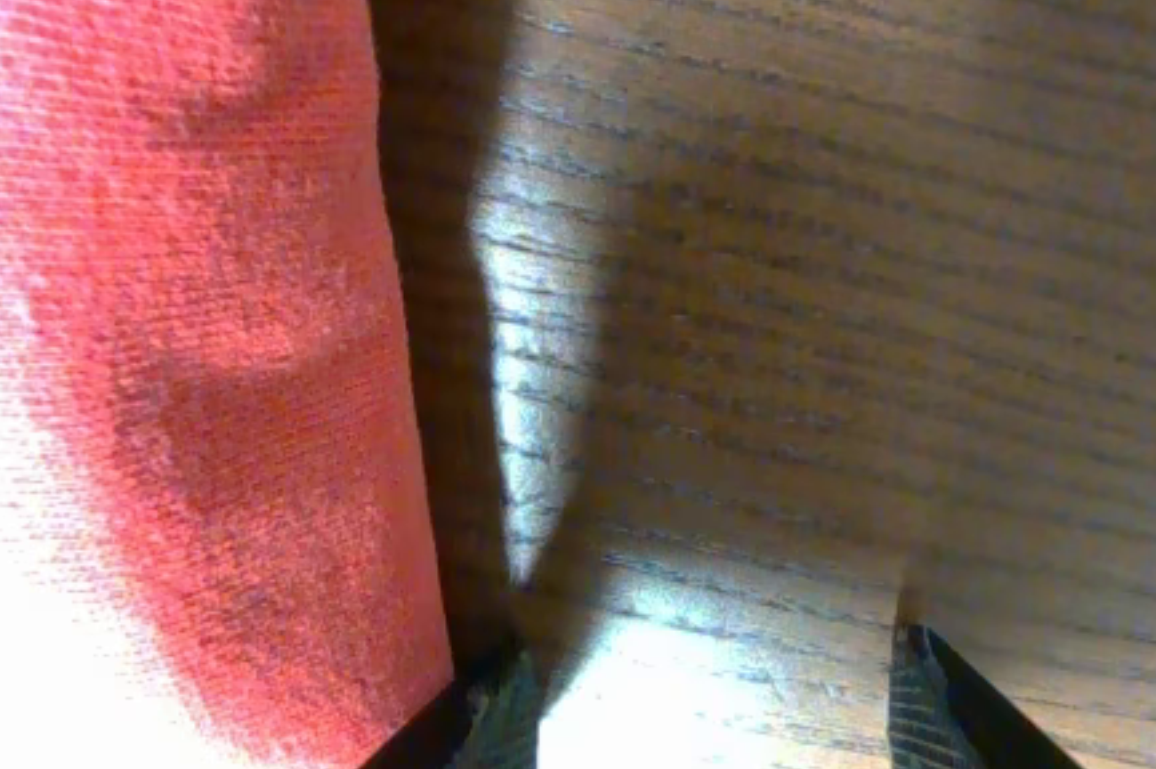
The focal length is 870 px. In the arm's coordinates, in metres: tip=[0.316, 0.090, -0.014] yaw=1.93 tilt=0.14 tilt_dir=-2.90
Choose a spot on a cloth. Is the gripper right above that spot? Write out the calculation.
Cloth: at (153, 631)
Spot straight below the gripper: (703, 696)
Offset right in the picture ≈ -0.049 m
Offset up in the picture ≈ 0.017 m
Picture right, in the arm's axes = (cos(yaw), sin(yaw)) = (cos(1.93), sin(1.93)) = (-0.352, 0.936)
Picture up, in the arm's axes = (-sin(yaw), cos(yaw)) = (-0.936, -0.352)
Move = offset right × picture right + offset up × picture up = -0.049 × (-0.352, 0.936) + 0.017 × (-0.936, -0.352) = (0.001, -0.052) m
Goal = tip + move = (0.316, 0.090) + (0.001, -0.052) = (0.317, 0.038) m
Length of the move = √(0.001² + (-0.052)²) = 0.052 m
Lined up (within 0.02 m)? 0.052 ≥ 0.02, so no
